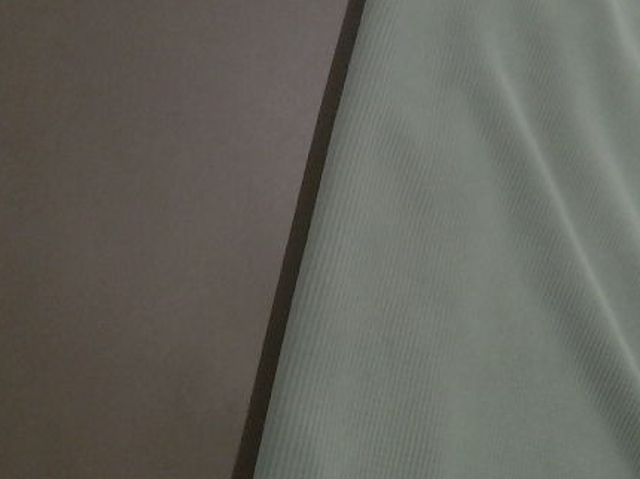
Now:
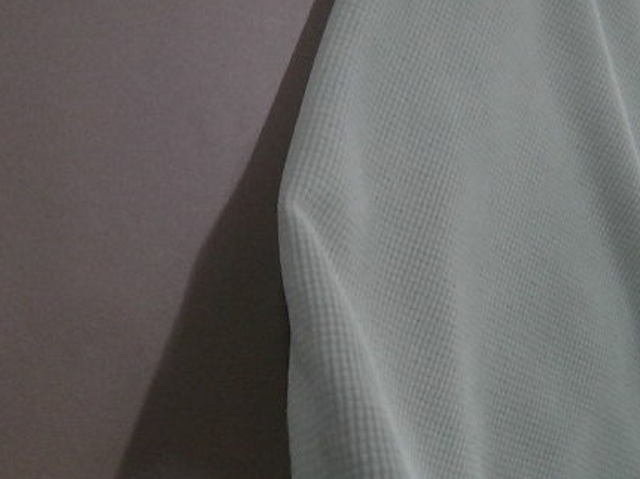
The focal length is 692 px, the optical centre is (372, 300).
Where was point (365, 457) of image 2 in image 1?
out of view
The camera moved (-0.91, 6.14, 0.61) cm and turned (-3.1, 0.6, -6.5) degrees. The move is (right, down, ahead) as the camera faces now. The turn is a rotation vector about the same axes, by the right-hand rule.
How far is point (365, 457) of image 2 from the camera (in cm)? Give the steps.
Same point in image 1: out of view, so can't triangulate
Depth: about 16.3 cm
